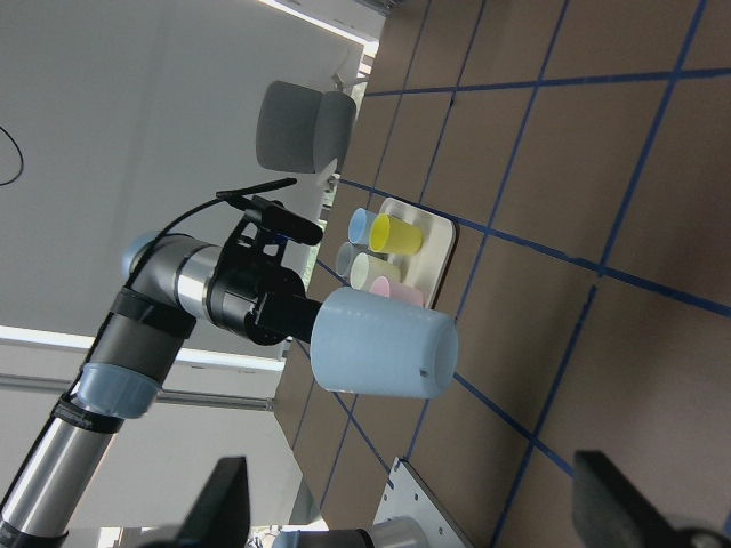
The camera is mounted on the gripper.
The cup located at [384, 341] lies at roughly 35.7 centimeters from the camera.
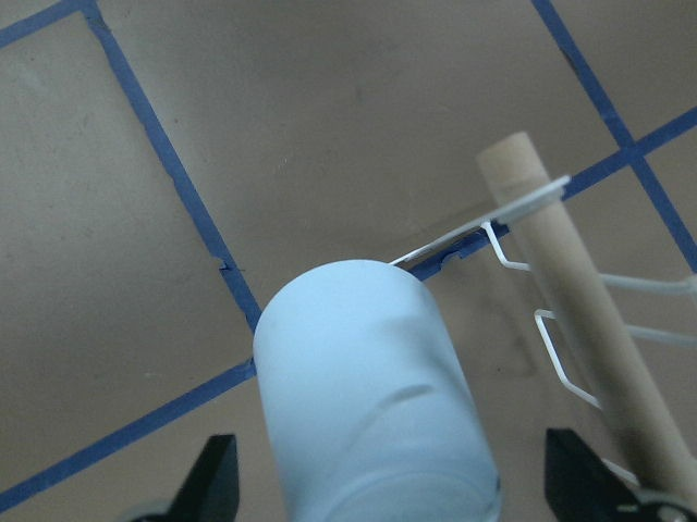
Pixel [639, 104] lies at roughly 30.1 centimeters from the camera.
